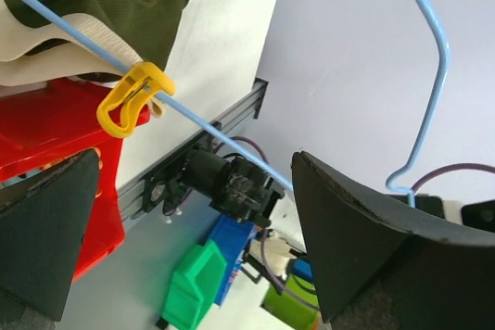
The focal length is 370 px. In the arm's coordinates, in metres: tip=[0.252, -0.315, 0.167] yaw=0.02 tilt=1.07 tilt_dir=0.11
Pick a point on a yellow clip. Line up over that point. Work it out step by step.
Yellow clip: at (145, 79)
Where the gripper would land: (123, 124)
Gap right in the picture ≈ 0.017 m
Gap up in the picture ≈ 0.015 m
Picture right, in the arm's axes = (cos(yaw), sin(yaw)) = (cos(0.02), sin(0.02)) = (1.000, 0.020)
Picture up, in the arm's axes = (-sin(yaw), cos(yaw)) = (-0.020, 1.000)
Move = gap right × picture right + gap up × picture up = 0.017 × (1.000, 0.020) + 0.015 × (-0.020, 1.000) = (0.017, 0.015) m
New position = tip + move = (0.252, -0.315) + (0.017, 0.015) = (0.269, -0.300) m
Distance to move = √(0.017² + 0.015²) = 0.023 m
Lined up to begin with (within 0.02 m)? 0.023 ≥ 0.02, so no
